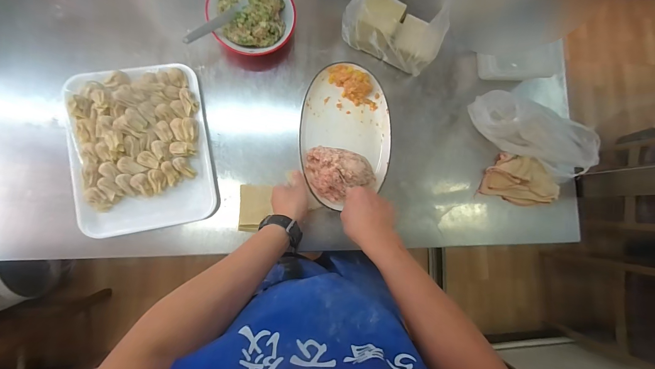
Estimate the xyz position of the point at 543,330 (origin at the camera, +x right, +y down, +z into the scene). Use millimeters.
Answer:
(1162, 789, 1580)

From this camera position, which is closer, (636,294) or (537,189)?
(537,189)

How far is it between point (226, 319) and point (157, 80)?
0.48 meters

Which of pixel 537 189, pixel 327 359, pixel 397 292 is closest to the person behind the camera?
pixel 327 359

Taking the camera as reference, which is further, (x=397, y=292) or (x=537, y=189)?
(x=537, y=189)

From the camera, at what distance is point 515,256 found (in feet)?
5.25

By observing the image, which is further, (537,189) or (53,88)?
(537,189)

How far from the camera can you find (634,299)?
122.5cm

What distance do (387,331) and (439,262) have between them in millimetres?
1340

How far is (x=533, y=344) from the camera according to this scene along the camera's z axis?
161.7 centimetres

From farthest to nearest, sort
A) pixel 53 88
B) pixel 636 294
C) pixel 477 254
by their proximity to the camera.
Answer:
pixel 477 254, pixel 636 294, pixel 53 88

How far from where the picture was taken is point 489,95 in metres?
0.67

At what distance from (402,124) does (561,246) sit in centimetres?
164.4

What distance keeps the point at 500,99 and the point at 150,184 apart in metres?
0.76

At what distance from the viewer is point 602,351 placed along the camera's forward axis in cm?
134.6

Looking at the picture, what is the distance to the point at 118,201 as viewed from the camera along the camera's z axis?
0.57 m

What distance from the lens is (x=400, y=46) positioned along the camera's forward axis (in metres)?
0.59

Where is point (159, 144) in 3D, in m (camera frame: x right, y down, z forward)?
(-0.334, -0.079, 0.582)

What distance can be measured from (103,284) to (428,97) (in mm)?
1508

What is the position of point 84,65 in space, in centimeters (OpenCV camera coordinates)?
(-50.2, -24.4, 60.4)

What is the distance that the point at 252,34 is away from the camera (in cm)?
57.1

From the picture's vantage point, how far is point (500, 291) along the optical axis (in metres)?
1.62

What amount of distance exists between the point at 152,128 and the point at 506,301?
1.86 meters
